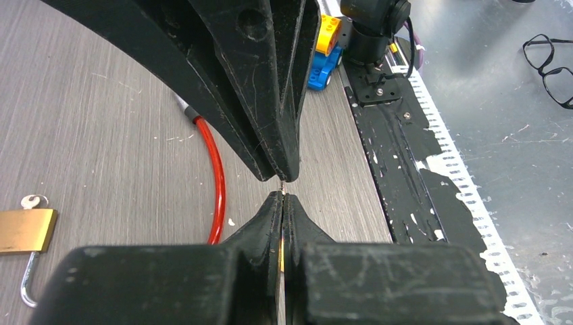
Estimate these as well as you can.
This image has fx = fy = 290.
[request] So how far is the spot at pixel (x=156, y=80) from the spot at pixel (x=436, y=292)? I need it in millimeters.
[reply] 511
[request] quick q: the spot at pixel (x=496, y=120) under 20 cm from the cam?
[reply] nope
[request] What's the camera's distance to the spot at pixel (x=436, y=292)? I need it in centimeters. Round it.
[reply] 3
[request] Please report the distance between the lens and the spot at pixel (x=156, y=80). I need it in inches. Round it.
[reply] 18
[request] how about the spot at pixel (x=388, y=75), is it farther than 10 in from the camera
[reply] yep
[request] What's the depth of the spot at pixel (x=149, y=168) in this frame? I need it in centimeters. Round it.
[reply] 40
